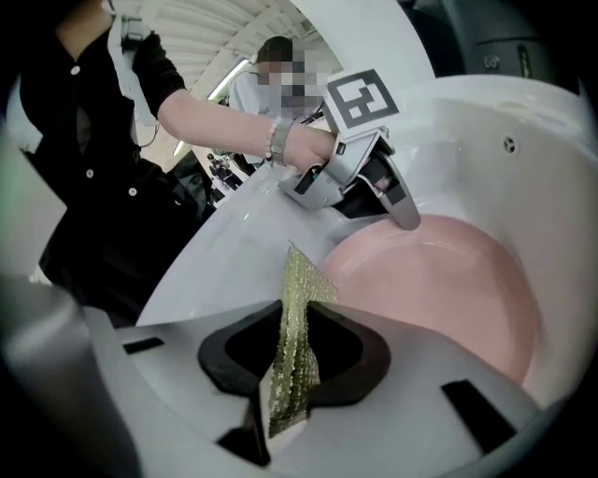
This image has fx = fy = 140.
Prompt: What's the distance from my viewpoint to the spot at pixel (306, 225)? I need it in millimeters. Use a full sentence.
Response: The estimated depth of the spot at pixel (306, 225) from the camera is 202 mm.

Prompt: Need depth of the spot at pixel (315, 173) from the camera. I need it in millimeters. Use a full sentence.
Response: The distance from the camera to the spot at pixel (315, 173) is 154 mm.

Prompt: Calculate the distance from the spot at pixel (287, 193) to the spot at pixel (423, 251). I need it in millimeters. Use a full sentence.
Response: A string stretched from the spot at pixel (287, 193) to the spot at pixel (423, 251) would measure 195 mm.

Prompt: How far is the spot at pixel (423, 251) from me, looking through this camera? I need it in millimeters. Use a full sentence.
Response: Looking through the camera, the spot at pixel (423, 251) is about 143 mm away.

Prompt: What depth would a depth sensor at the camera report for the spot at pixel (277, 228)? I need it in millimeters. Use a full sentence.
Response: The camera sees the spot at pixel (277, 228) at a depth of 168 mm.

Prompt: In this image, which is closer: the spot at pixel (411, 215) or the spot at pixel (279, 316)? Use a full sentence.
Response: In the depth comparison of the spot at pixel (411, 215) and the spot at pixel (279, 316), the closer one is the spot at pixel (279, 316).

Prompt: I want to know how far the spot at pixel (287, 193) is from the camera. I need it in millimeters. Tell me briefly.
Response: The depth of the spot at pixel (287, 193) is 184 mm.

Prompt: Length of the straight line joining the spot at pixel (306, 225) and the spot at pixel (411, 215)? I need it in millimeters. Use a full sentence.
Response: The vector from the spot at pixel (306, 225) to the spot at pixel (411, 215) has a length of 138 mm.

